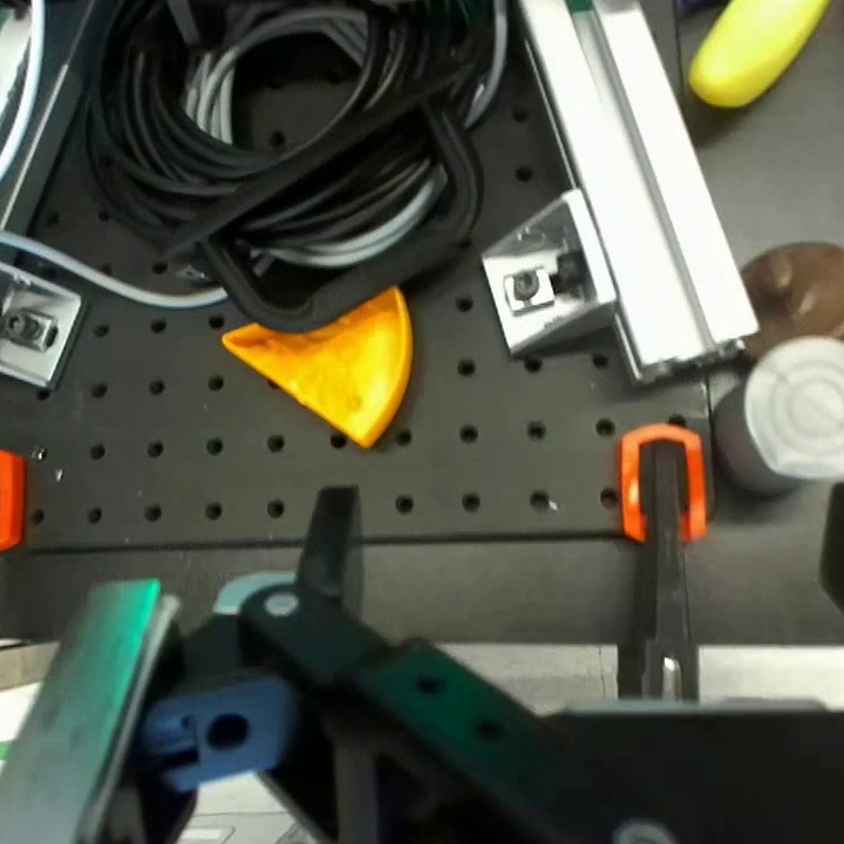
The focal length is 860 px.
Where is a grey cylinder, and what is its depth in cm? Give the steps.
Position in the image: (817, 409)
Edge pixels: (787, 342), (817, 481)
Apparent span = √((817 − 787)² + (481 − 342)²) = 142 px
Real span ≈ 4.3 cm
Distance = focal length × real span ÷ apparent span = 860 × 4.3 ÷ 142 = 26.0 cm
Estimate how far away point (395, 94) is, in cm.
28.4
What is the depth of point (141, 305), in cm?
35.0
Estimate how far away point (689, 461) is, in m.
0.299
